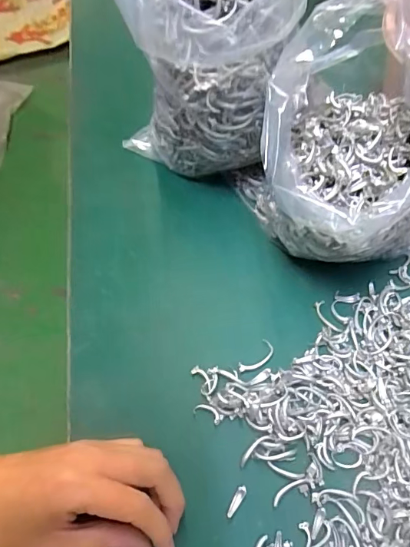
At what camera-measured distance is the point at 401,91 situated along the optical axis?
1.102 ft

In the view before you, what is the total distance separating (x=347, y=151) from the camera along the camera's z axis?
0.293 m

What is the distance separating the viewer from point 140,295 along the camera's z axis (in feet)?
1.168

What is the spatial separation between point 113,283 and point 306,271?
155 millimetres

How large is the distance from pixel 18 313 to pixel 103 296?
91.7 centimetres

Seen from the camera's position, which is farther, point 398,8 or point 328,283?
point 328,283

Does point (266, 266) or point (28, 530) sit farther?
point (266, 266)

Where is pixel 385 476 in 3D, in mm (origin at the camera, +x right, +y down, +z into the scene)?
(117, 131, 262)

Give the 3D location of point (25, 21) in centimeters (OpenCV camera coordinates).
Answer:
(-58.0, -81.7, 166.1)

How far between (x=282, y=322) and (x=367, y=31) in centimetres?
20.5

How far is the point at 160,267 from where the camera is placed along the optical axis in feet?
1.208

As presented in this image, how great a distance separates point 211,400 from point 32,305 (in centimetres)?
99.4

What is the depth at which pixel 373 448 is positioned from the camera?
0.894 ft

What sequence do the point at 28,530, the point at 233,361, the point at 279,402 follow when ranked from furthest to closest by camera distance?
the point at 233,361 → the point at 279,402 → the point at 28,530

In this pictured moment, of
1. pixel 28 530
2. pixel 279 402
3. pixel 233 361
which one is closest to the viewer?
pixel 28 530

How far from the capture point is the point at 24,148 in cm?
136.6

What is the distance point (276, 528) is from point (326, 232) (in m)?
0.188

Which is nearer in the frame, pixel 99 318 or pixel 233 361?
pixel 233 361

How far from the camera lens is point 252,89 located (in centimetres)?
31.9

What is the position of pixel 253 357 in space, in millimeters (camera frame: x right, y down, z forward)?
(36, 62, 316)

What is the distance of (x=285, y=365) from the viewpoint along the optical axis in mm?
309

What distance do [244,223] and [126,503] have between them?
0.236m

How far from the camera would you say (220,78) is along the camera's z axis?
305 millimetres
